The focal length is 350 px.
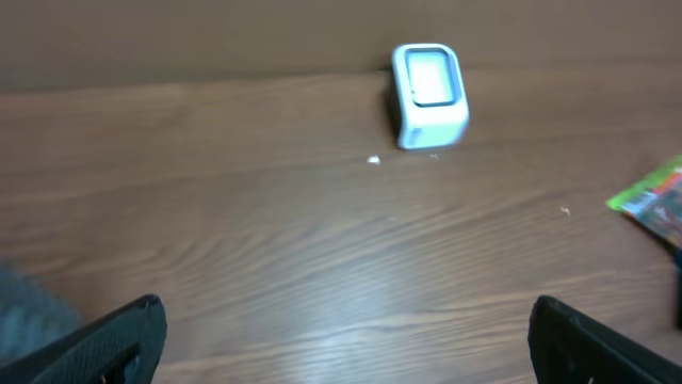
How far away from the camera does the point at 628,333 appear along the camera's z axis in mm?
406

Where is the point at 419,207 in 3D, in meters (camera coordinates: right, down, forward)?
(0.101, 0.019, 0.456)

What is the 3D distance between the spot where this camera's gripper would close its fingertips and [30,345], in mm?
252

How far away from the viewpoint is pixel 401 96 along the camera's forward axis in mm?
458

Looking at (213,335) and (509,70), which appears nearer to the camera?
(213,335)

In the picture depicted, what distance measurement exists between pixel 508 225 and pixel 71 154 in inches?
22.51

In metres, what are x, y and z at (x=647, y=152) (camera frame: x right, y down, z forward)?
(0.495, -0.067, 0.556)

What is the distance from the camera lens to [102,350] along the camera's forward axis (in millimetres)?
70

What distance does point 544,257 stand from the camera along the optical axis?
442 millimetres

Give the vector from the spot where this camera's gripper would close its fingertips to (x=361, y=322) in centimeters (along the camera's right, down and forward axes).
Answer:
(2.2, 10.7, 28.2)

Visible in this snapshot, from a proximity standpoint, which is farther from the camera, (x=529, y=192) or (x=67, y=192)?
(x=529, y=192)

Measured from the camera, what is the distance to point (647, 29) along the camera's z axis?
1.995 feet

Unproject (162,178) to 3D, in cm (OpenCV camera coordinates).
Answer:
(-22.6, -1.8, 43.2)

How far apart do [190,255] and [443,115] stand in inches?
14.15

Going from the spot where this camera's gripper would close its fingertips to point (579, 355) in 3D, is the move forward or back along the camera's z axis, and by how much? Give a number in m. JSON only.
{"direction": "back", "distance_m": 0.024}

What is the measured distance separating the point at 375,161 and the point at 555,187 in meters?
0.27

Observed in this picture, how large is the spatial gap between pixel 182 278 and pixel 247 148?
0.605ft

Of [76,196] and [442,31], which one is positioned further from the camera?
[442,31]

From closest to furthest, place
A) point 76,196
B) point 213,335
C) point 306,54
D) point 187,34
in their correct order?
point 213,335, point 76,196, point 187,34, point 306,54

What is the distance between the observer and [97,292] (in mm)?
360

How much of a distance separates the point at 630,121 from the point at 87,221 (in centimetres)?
82.4

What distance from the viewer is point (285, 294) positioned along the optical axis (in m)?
0.38

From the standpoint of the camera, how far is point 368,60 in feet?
1.82

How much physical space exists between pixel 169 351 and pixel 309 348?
139 millimetres

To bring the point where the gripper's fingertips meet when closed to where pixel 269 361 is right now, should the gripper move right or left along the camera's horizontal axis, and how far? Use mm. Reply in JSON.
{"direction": "left", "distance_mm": 73}

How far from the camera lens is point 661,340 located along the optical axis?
0.41 metres

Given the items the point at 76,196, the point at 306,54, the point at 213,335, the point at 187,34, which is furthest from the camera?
the point at 306,54
